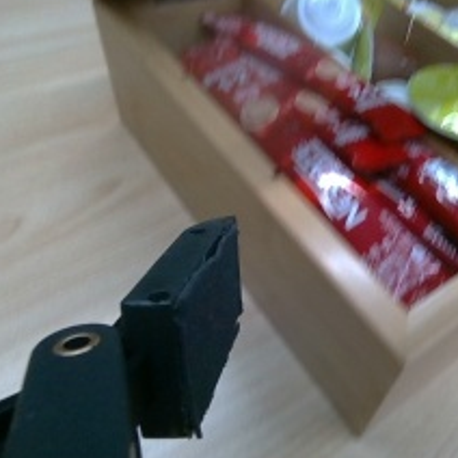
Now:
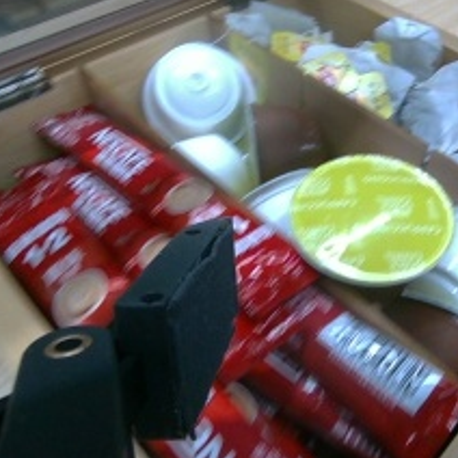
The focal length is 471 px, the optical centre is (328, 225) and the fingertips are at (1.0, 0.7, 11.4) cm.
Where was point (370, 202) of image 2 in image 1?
out of view
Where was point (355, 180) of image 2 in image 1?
[456, 79]
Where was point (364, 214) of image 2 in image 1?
out of view
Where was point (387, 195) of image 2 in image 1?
out of view
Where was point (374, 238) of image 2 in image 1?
out of view
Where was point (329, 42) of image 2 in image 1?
[426, 3]
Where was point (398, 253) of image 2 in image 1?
out of view
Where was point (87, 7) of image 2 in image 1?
out of view
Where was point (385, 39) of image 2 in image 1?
out of view
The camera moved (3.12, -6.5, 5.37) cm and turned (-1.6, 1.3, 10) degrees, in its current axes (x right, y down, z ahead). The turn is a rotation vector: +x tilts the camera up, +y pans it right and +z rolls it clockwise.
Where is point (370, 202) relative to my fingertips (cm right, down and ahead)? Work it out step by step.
Match in image 1: out of view, so can't triangulate
Estimated depth ≈ 15.1 cm
Right of the camera = (x − centre x) × depth ÷ focal length = (370 − 328) × 15.1 ÷ 471 = 1.3 cm
Down from the camera = (y − centre y) × depth ÷ focal length = (202 − 225) × 15.1 ÷ 471 = -0.7 cm
From the fingertips = (right, down, depth) − fingertips = (1.3, -0.7, 15.1) − (1.0, 0.7, 11.4) = (0.3, -1.4, 3.7) cm
Would closing now pinch that exact spot? no
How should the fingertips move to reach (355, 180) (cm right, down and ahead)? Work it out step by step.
Match in image 1: (456, 79)
Lens distortion: small
Without the rotation = (456, 79) rotated by (1.6, -1.3, -10) degrees = (417, 46)
Disparity in y = 46 − 180 = -134 px
Pixels from centre = 46 − 225 = -179 px
Depth = (focal length × move down − pixels from centre × move ahead) ÷ disparity = (471 × (-6.5) − (-179) × 5.37) ÷ (-134) = (-3061.5 − (-961.23)) ÷ (-134) = -2100.27 ÷ (-134) = 15.7 cm
Right of the camera = (x − centre x) × depth ÷ focal length = (355 − 328) × 15.7 ÷ 471 = 0.9 cm
Down from the camera = (y − centre y) × depth ÷ focal length = (180 − 225) × 15.7 ÷ 471 = -1.5 cm
From the fingertips = (right, down, depth) − fingertips = (0.9, -1.5, 15.7) − (1.0, 0.7, 11.4) = (-0.1, -2.2, 4.3) cm
Would closing now pinch that exact spot? no
